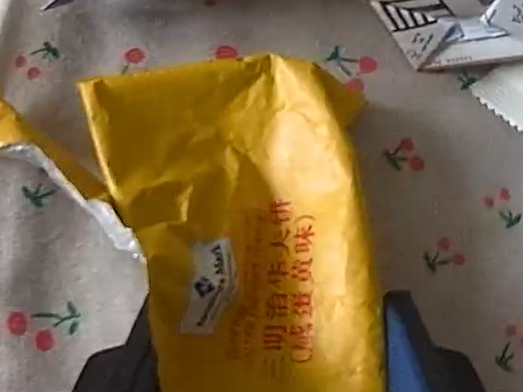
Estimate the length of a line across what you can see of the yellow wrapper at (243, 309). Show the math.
Physical span: about 4.8 cm
Opposite edges: (150, 319), (378, 295)
Apparent span = sqrt((378 - 150)^2 + (319 - 295)^2) = 229 px
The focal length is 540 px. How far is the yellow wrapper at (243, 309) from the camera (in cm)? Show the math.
Distance = focal length * physical span / apparent span = 540 * 4.8 / 229 = 11.3 cm
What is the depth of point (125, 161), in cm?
11.7
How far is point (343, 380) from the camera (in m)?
0.107
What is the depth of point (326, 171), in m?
0.119
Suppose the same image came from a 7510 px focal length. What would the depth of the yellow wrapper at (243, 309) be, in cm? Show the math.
Distance = focal length * physical span / apparent span = 7510 * 4.8 / 229 = 157.4 cm
